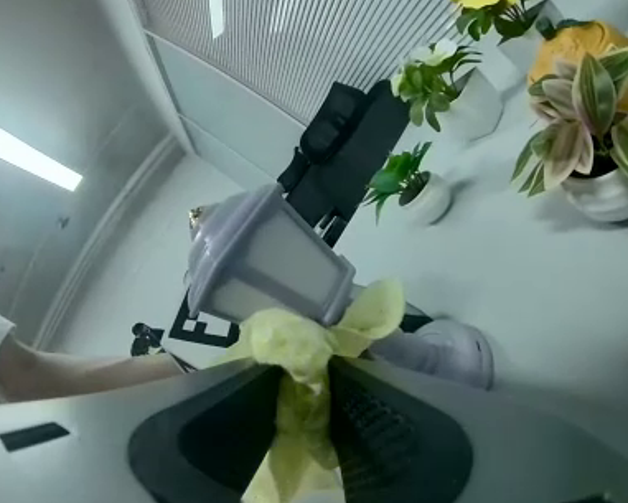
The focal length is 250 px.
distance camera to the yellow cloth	10 cm
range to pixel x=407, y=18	53 cm
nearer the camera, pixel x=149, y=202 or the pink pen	no pink pen in this image
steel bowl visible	no
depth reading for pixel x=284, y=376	10 cm
